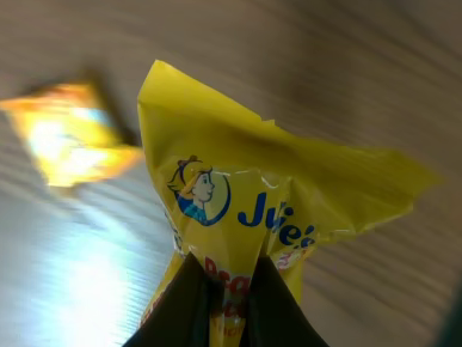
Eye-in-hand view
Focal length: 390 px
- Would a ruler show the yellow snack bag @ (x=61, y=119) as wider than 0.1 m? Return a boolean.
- False
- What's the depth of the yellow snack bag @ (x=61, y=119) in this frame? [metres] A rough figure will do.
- 0.26 m.
